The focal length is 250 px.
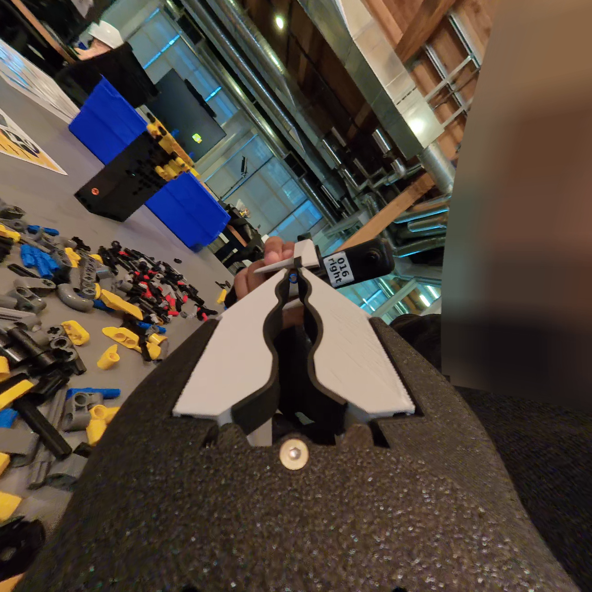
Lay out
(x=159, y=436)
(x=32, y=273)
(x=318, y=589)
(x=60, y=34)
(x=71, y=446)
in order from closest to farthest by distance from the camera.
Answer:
1. (x=318, y=589)
2. (x=159, y=436)
3. (x=71, y=446)
4. (x=32, y=273)
5. (x=60, y=34)

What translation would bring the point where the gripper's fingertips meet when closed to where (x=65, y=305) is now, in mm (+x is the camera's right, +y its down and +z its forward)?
(-143, 20, 1)

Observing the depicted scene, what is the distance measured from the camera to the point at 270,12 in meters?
3.556

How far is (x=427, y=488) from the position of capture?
47 mm

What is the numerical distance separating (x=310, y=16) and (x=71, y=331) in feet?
11.335

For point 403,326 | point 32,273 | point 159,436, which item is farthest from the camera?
point 403,326

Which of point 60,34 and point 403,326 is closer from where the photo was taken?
point 403,326

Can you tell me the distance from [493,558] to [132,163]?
0.355 meters

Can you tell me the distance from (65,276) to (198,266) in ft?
1.021

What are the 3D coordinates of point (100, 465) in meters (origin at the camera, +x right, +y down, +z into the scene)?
(-0.042, 0.036, 0.053)

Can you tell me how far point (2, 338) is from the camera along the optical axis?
4.17 inches

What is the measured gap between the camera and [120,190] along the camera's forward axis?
0.899 ft

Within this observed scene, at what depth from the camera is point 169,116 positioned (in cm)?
474.6

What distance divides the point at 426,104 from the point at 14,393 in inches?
124.25

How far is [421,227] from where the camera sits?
303.3 cm

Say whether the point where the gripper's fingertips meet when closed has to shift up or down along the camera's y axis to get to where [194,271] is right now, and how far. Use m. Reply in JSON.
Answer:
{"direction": "up", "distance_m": 0.028}

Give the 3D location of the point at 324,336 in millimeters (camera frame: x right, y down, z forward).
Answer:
(10, 14, 87)

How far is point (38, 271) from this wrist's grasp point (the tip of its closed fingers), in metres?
0.160

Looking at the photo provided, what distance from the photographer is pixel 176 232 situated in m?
0.493

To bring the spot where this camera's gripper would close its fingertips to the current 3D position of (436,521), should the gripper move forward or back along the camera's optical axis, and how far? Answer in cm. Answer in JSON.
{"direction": "back", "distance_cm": 11.0}

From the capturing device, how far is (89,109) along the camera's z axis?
1.343 feet

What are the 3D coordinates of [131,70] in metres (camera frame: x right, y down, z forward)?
(-1.032, -1.417, 1.558)

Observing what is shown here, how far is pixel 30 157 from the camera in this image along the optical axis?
24.9 centimetres

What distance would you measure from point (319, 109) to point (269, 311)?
5.309 metres

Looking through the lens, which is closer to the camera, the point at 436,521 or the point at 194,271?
the point at 436,521

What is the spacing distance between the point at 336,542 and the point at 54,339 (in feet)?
0.516

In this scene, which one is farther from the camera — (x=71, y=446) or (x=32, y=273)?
(x=32, y=273)
